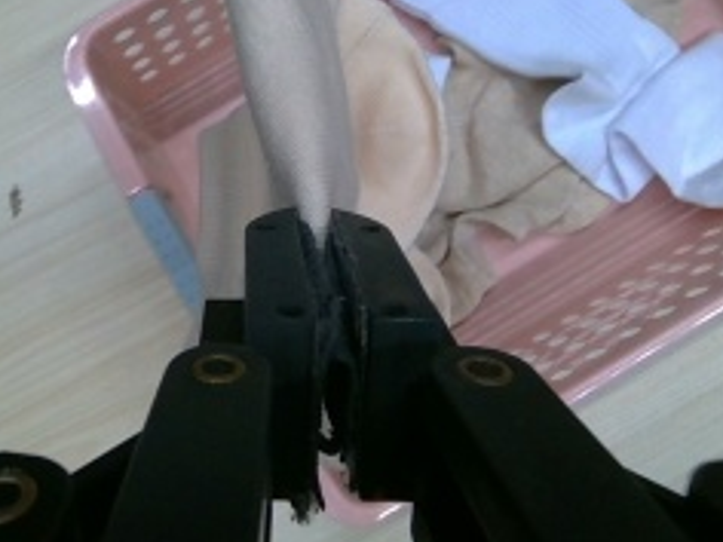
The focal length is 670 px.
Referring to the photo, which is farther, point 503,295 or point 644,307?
point 503,295

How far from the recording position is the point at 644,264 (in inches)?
12.99

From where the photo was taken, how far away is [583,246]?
0.34 m

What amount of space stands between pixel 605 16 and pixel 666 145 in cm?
6.5

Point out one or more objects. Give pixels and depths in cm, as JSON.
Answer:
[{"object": "beige sock", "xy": [301, 96], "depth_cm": 12.5}, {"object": "pink basket", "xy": [617, 310], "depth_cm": 29.7}]

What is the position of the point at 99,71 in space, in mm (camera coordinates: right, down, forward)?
(-102, -78, 243)

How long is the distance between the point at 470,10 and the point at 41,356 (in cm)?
26.3

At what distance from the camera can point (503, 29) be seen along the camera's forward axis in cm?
31.5

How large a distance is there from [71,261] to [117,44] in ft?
0.38

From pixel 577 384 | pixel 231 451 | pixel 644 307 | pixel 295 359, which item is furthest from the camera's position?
pixel 644 307

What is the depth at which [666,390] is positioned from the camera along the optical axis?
0.35 metres

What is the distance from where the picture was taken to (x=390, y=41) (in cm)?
17.4

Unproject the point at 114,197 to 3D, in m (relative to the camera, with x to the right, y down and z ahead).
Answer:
(-0.121, -0.036, 0.312)

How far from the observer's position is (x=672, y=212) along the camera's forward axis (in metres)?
0.34

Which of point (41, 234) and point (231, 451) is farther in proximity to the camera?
point (41, 234)

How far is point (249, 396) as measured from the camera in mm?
68

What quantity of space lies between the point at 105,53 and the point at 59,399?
16.8 cm

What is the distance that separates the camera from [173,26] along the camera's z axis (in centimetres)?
26.4
